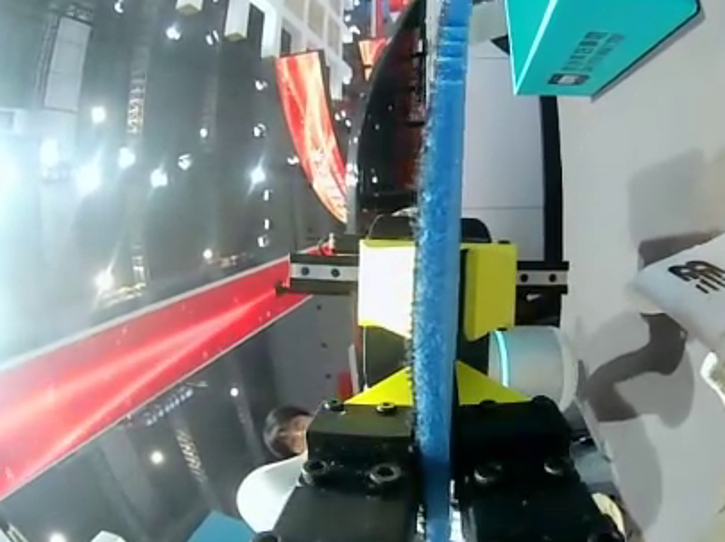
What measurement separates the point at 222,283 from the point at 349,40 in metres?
5.048

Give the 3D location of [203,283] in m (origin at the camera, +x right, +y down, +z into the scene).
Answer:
(-2.512, 0.243, 5.597)

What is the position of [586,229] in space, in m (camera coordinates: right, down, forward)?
(0.424, -0.072, 0.631)

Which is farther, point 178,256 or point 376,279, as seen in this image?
point 178,256

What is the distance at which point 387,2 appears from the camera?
574.5 centimetres

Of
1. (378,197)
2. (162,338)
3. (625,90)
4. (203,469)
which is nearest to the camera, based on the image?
(625,90)

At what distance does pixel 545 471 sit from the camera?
6.8 centimetres

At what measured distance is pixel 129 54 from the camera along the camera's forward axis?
415.1cm

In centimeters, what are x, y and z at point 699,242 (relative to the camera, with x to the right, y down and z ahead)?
(31.1, -1.8, 25.1)

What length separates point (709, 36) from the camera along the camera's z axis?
168mm

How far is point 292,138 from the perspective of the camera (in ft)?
21.066

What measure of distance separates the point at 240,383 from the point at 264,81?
5.282 metres

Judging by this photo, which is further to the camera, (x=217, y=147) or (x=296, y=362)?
(x=296, y=362)

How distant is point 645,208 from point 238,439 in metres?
6.718

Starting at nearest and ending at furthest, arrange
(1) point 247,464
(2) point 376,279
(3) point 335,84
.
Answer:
(2) point 376,279 → (1) point 247,464 → (3) point 335,84

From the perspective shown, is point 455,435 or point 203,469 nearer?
point 455,435

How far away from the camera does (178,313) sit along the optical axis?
5061 mm

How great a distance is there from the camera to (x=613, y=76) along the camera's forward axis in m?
0.385

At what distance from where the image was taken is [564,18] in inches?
9.99

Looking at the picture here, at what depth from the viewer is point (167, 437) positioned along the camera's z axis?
189.33 inches

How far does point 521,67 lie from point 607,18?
0.307 metres

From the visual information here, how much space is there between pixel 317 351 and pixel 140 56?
570.5 centimetres
